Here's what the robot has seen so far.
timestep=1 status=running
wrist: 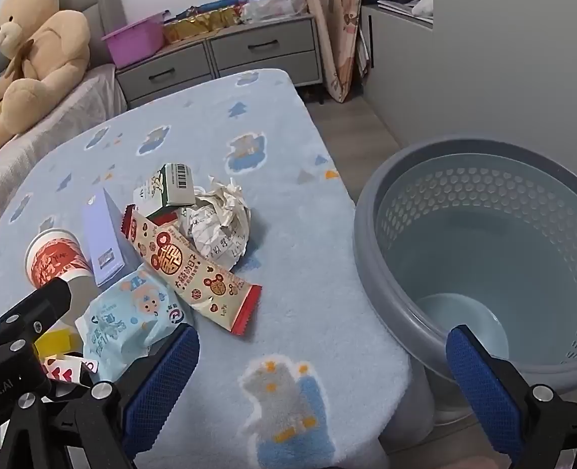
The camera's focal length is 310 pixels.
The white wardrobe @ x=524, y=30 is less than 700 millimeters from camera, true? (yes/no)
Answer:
Yes.
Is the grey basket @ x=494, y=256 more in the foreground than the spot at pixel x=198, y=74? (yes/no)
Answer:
Yes.
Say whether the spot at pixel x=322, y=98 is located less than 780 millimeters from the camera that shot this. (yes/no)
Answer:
No.
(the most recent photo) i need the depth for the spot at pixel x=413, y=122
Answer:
902 millimeters, roughly.
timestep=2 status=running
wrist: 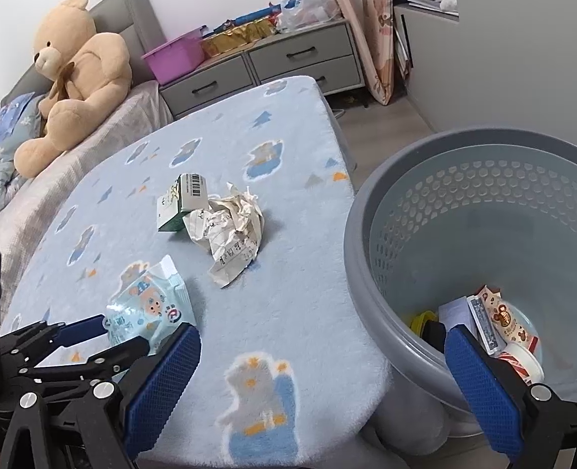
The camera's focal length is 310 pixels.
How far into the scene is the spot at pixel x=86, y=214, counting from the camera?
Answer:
It's roughly 516 millimeters from the lens.
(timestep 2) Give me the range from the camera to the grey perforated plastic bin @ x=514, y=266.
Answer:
310 millimeters.
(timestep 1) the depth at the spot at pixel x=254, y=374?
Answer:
Depth: 185 millimeters.
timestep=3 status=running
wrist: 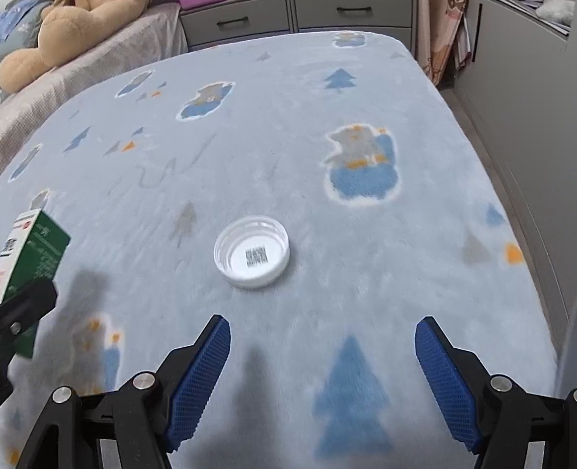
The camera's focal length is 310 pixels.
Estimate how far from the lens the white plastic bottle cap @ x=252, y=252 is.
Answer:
It's roughly 170 millimeters from the lens.
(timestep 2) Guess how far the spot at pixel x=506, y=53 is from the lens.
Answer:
Close to 409 millimeters.
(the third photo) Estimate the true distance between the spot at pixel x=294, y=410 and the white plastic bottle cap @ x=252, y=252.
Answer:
That's roughly 87 millimeters.
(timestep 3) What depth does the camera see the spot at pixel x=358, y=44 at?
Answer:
It's roughly 370 millimeters from the lens.
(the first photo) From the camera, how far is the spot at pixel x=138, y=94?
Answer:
The camera is 1203 millimeters from the spot at pixel x=138, y=94.
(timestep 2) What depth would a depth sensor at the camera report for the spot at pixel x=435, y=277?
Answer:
Its depth is about 343 millimeters.
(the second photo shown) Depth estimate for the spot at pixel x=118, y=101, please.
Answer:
The spot at pixel x=118, y=101 sits about 1115 millimeters away.
